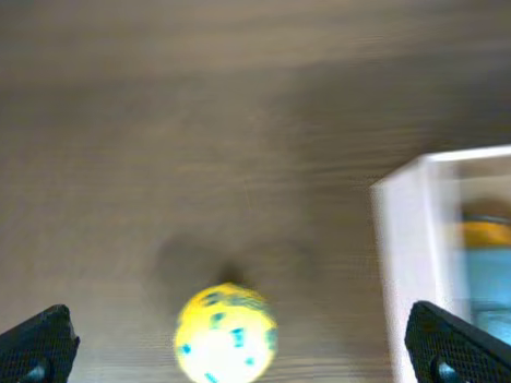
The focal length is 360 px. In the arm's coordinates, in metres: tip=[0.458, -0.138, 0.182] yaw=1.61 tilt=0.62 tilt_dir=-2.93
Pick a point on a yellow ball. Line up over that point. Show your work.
Yellow ball: pixel (225, 339)
Going straight down, the gripper lands at: (273, 276)
Error right in the image ≈ -0.027 m
Error up in the image ≈ -0.035 m
Image right, in the arm's axes = (cos(yaw), sin(yaw)) = (cos(1.61), sin(1.61)) = (-0.039, 0.999)
Image up, in the arm's axes = (-sin(yaw), cos(yaw)) = (-0.999, -0.039)
Move = error right × image right + error up × image up = -0.027 × (-0.039, 0.999) + (-0.035) × (-0.999, -0.039) = (0.036, -0.026) m
New position = tip + move = (0.458, -0.138) + (0.036, -0.026) = (0.494, -0.164) m
Length of the move = √(0.036² + (-0.026)²) = 0.044 m
Lined up before the move (within 0.02 m)? 0.044 ≥ 0.02, so no
